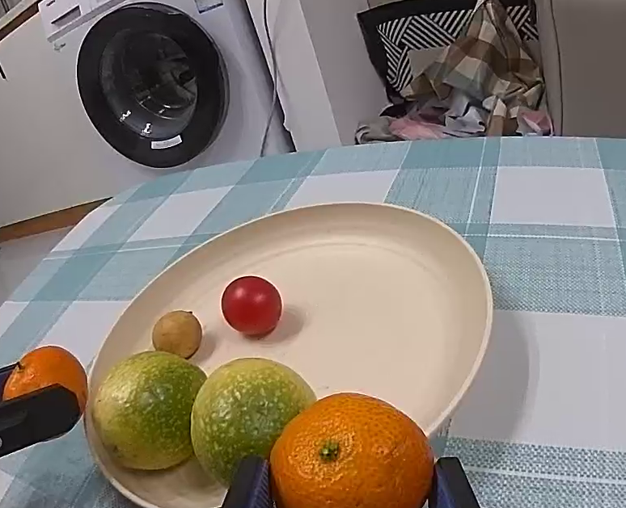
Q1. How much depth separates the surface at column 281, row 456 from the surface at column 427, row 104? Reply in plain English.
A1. The depth of the surface at column 427, row 104 minus the depth of the surface at column 281, row 456 comes out to 1.419 m.

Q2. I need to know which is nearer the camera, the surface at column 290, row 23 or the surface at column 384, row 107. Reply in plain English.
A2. Between the surface at column 290, row 23 and the surface at column 384, row 107, the one more in the foreground is the surface at column 290, row 23.

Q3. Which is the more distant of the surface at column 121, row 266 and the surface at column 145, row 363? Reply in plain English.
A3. Comparing the surface at column 145, row 363 and the surface at column 121, row 266, the more distant object is the surface at column 121, row 266.

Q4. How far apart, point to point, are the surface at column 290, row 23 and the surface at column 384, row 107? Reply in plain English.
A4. Measured point to point, the surface at column 290, row 23 and the surface at column 384, row 107 are 0.585 m apart.

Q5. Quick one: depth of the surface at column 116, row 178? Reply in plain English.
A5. Looking through the camera, the surface at column 116, row 178 is about 1.597 m away.

